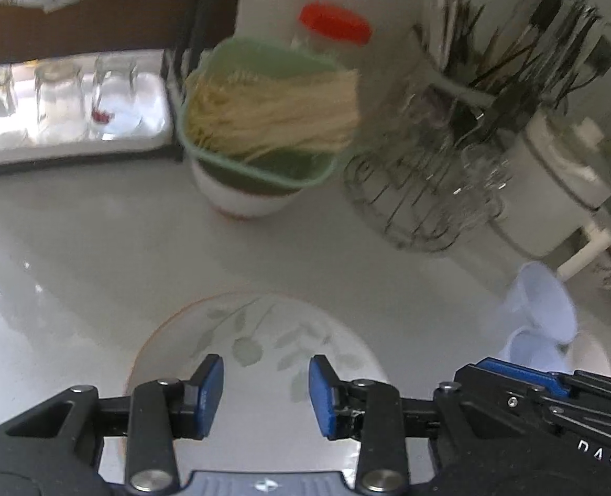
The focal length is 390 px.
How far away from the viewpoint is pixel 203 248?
354mm

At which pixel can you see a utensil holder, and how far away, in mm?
(520, 80), 566 mm

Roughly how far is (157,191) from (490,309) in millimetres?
403

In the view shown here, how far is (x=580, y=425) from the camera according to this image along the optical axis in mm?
125

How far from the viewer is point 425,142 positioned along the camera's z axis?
0.446 meters

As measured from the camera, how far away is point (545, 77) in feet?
1.791

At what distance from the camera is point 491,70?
0.471 metres

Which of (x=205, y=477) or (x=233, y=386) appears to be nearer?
(x=205, y=477)

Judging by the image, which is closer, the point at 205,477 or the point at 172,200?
the point at 205,477

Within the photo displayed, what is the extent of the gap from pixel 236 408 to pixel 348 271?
0.184 m

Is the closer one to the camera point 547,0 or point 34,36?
point 34,36

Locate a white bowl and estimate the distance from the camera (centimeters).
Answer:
(247, 195), 32.1 centimeters

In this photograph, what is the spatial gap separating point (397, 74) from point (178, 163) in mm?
295

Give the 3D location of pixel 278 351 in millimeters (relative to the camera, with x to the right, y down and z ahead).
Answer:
(-20, 78, 292)

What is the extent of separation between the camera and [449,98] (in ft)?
1.578

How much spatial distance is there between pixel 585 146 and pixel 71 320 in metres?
0.643

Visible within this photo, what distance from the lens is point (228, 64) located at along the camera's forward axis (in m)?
0.325

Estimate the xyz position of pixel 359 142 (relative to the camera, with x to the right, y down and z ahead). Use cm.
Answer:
(6.6, -12.6, 46.0)

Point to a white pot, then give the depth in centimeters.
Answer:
(556, 179), 45.4 centimeters

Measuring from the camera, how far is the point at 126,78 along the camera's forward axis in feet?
1.210

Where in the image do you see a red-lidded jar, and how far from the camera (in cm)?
(334, 28), 42.0 cm
